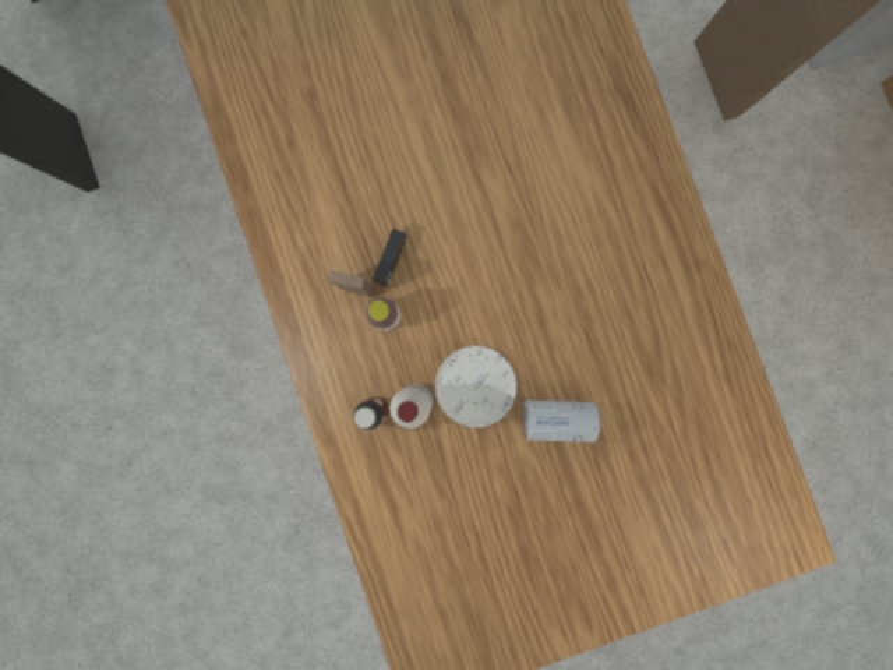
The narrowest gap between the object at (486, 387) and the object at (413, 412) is 8 mm.
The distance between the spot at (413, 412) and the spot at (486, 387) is 208 mm.
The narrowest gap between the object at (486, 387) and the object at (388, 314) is 102 mm.
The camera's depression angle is 88 deg.
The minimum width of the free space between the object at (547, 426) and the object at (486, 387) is 15 mm.
